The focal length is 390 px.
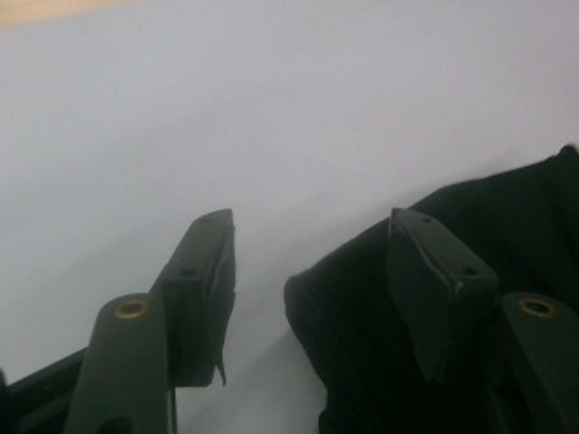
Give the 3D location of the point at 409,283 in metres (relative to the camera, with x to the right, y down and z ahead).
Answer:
(0.027, 0.015, 0.090)

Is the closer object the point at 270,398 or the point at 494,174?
the point at 270,398

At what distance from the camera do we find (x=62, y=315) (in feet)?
0.40

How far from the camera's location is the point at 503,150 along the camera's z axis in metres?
0.20

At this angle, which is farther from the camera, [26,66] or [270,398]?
[26,66]

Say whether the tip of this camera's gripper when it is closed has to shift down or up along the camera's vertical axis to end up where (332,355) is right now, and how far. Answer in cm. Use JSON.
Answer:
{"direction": "down", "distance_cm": 2.9}

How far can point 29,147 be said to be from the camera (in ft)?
0.50

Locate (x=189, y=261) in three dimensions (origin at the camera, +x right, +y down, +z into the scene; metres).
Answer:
(-0.020, 0.009, 0.078)

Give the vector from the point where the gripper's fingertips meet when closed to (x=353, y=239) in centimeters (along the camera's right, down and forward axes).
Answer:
(1.9, 0.1, 3.3)

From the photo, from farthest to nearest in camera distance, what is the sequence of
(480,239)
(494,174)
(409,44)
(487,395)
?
1. (409,44)
2. (494,174)
3. (480,239)
4. (487,395)

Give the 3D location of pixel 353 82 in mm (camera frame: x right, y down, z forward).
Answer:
(34, -73, 213)

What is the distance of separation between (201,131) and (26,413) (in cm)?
13.3

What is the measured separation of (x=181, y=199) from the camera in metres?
0.15

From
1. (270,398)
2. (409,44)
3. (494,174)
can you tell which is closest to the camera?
(270,398)

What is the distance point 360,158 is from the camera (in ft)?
0.60

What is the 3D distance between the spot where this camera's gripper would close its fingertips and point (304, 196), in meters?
0.05

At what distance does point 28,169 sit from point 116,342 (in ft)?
0.39

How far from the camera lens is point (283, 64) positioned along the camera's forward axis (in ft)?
0.69

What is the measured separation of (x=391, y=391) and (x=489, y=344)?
33 millimetres

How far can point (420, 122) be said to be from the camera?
0.672 feet

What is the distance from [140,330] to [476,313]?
0.06 meters

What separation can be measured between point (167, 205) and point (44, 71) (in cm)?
9.4

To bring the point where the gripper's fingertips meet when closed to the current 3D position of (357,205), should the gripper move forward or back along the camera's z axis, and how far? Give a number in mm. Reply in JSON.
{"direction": "forward", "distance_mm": 53}

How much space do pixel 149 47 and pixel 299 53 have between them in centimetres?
8.0

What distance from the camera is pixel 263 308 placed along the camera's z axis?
0.13 metres

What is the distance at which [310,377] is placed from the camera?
0.11m

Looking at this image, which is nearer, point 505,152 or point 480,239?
point 480,239
